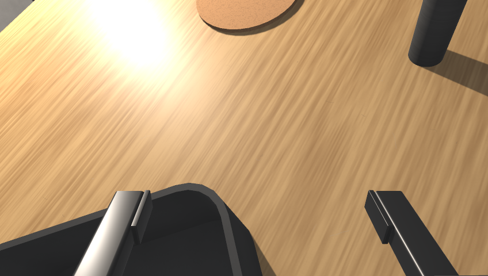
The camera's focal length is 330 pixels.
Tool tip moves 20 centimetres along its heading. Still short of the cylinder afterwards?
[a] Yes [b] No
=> [b]
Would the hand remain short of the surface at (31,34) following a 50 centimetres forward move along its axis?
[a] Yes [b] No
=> [b]
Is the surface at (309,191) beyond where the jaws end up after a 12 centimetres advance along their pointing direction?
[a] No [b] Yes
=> [a]
